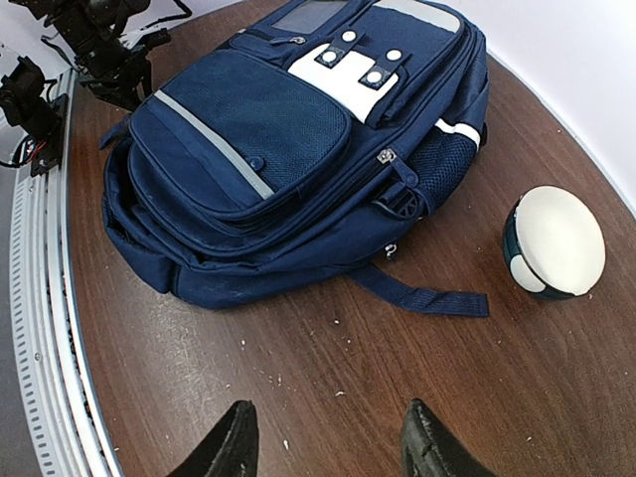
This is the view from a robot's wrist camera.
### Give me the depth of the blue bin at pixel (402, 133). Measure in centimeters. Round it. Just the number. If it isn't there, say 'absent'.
absent

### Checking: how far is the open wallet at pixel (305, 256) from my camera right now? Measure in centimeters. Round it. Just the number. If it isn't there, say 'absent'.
absent

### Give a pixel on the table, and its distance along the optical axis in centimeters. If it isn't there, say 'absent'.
(447, 378), 28 centimeters

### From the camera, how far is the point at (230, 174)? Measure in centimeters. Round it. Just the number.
26

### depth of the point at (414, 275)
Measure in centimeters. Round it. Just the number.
32

